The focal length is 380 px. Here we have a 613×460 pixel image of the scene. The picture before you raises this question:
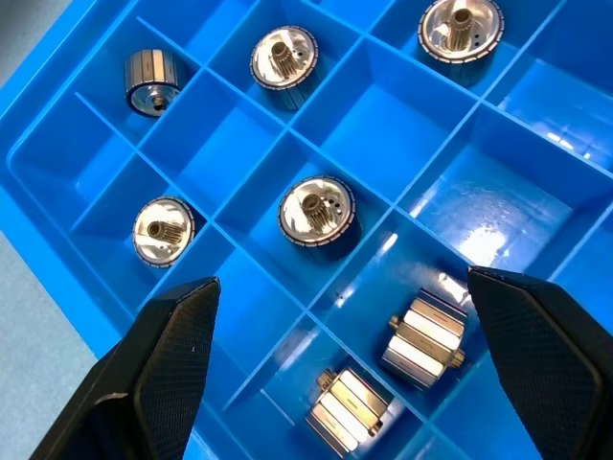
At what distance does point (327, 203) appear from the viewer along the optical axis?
0.545 feet

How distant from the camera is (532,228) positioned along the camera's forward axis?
0.164 m

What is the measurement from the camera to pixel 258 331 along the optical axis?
186 millimetres

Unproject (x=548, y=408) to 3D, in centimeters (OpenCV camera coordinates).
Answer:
(4.5, 3.3, 7.1)

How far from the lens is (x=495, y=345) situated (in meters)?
0.091

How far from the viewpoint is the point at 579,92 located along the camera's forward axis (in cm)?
17.1

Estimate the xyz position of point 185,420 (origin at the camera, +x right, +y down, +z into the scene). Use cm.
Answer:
(-2.5, 3.9, 7.7)

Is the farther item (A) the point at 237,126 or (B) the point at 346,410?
(A) the point at 237,126

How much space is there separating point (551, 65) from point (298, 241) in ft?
0.472

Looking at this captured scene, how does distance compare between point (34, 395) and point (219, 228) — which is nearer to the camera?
point (219, 228)

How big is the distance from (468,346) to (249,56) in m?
0.177

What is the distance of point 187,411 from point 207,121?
0.161 m

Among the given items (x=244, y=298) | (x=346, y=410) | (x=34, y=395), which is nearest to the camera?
(x=346, y=410)

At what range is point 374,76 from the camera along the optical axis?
0.622ft

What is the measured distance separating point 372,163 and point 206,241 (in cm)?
8.9

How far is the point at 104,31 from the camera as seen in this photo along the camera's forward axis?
20.3 cm

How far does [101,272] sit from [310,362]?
0.346 ft

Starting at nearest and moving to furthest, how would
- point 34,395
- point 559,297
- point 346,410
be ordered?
point 559,297
point 346,410
point 34,395

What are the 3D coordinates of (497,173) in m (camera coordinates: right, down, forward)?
(0.086, -0.026, 0.171)

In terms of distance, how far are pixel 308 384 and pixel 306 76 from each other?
146mm

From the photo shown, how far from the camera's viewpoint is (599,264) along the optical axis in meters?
0.155

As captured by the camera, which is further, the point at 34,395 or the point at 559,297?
the point at 34,395

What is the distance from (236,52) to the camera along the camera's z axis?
0.196 meters
